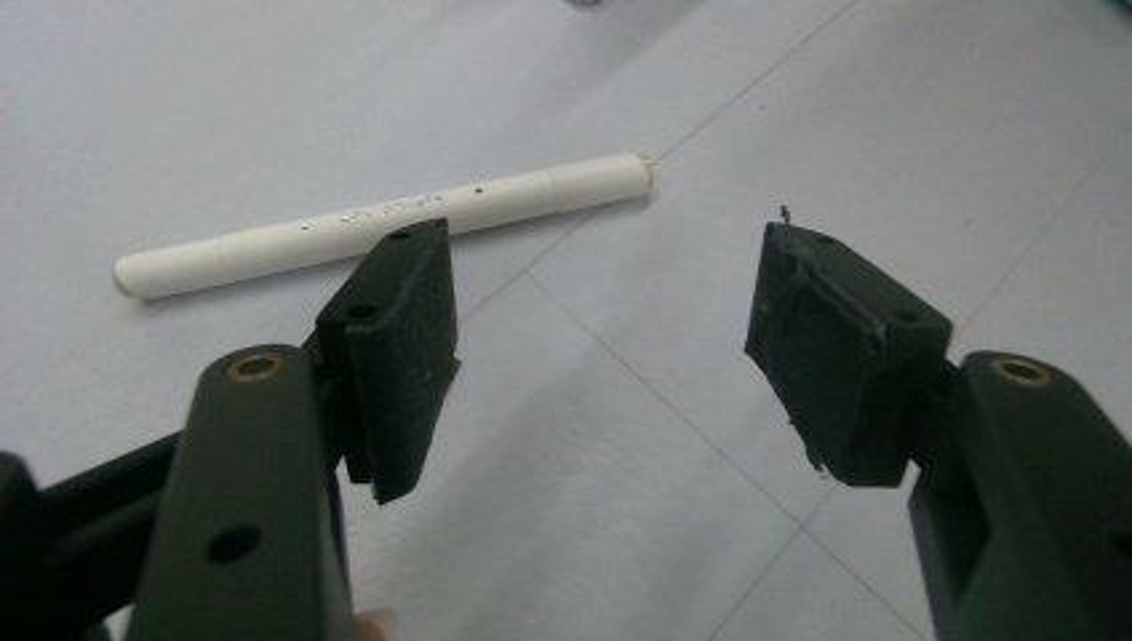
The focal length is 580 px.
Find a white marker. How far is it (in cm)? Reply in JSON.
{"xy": [268, 249], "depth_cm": 15.3}
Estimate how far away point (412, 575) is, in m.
0.125
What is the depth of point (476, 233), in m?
0.164
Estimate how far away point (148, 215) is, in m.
0.171
